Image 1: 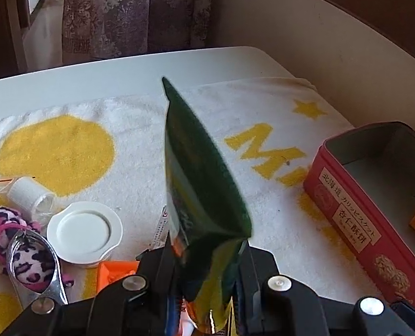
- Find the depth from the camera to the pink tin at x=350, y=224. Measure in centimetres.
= 25.9
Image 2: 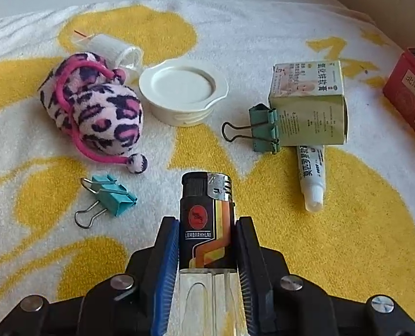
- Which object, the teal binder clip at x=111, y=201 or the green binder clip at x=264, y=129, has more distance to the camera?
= green binder clip
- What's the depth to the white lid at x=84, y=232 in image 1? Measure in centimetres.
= 23.6
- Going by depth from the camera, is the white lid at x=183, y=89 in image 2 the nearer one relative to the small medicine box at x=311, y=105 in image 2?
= no
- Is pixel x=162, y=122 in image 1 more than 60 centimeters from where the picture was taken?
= no
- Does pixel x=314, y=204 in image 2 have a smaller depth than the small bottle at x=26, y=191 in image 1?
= yes
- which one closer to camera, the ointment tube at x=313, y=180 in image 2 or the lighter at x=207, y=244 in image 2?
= lighter
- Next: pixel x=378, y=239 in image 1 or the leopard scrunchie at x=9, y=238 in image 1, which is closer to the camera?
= leopard scrunchie at x=9, y=238 in image 1
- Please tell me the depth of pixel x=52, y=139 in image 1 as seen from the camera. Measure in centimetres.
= 33.4
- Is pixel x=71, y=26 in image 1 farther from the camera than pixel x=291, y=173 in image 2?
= yes
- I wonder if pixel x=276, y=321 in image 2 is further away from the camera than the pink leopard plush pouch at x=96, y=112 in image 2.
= no
